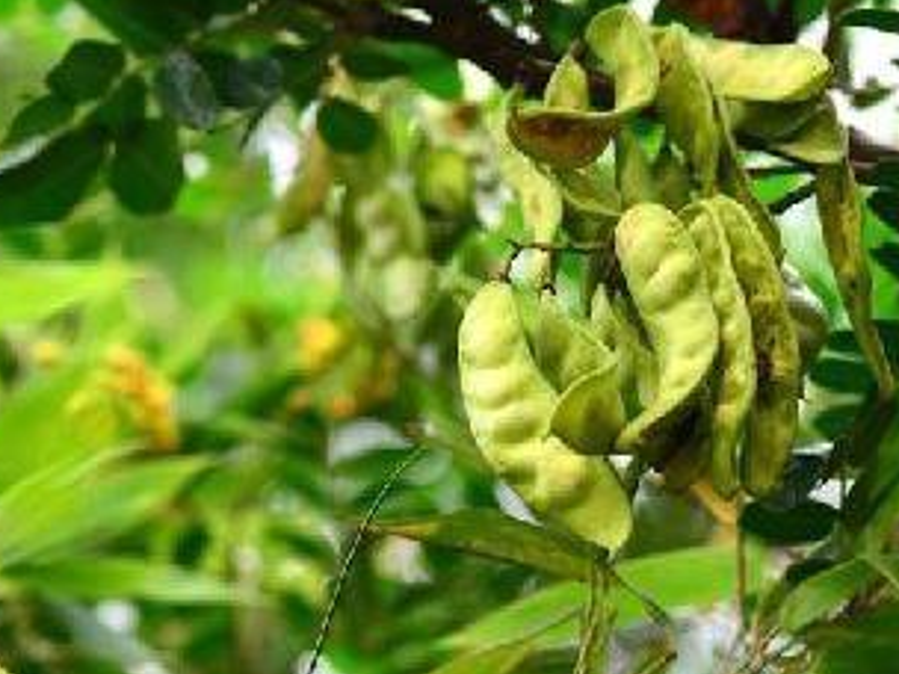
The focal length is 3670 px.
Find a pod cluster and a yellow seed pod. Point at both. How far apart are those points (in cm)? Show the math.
Pod cluster: pixel (649, 276), depth ≈ 98.3 cm
Yellow seed pod: pixel (731, 353), depth ≈ 97.8 cm
Gap in the image plane ≈ 3.0 cm
Depth gap = 98.3 − 97.8 = 0.5 cm
Total distance = √(gap in the image plane² + depth gap²) = √(3.0² + 0.5²) = 3.0 cm
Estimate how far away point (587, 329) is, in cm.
100.2
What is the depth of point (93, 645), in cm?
148.9
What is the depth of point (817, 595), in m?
1.159
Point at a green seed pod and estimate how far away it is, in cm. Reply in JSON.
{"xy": [767, 347], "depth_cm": 99.7}
